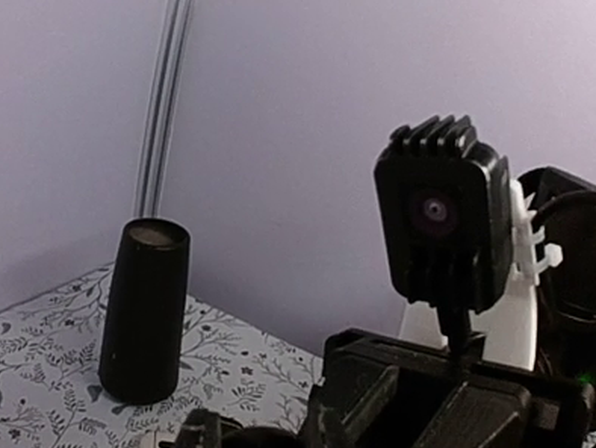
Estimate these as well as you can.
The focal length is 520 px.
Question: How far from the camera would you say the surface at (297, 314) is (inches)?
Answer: The camera is 32.1 inches from the surface at (297, 314).

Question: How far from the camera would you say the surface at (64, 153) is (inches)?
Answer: The camera is 25.9 inches from the surface at (64, 153).

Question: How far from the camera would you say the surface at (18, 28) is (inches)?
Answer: The camera is 20.1 inches from the surface at (18, 28).

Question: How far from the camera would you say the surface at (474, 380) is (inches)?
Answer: The camera is 5.8 inches from the surface at (474, 380).

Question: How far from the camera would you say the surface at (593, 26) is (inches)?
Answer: The camera is 21.6 inches from the surface at (593, 26).

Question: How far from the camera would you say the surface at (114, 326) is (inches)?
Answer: The camera is 21.2 inches from the surface at (114, 326).

